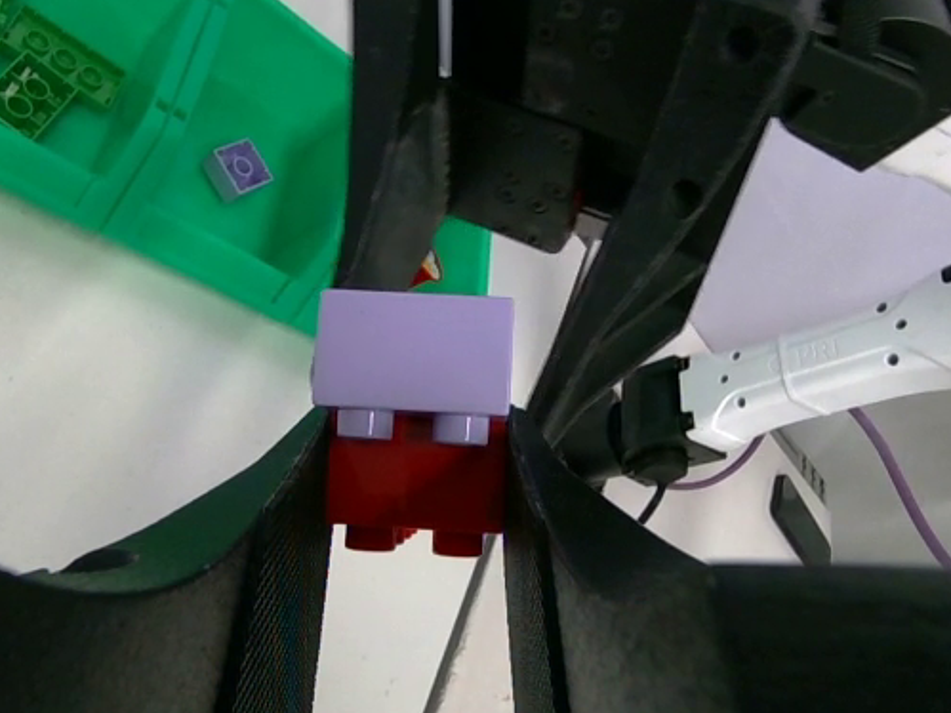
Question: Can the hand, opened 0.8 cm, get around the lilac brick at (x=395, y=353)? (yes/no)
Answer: no

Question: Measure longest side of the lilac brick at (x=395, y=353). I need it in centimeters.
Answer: 3.1 cm

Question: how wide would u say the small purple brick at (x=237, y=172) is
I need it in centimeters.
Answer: 3.6 cm

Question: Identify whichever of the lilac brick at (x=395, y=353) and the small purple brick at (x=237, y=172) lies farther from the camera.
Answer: the small purple brick

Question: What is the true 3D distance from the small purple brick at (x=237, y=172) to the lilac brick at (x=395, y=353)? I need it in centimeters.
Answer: 39.4 cm

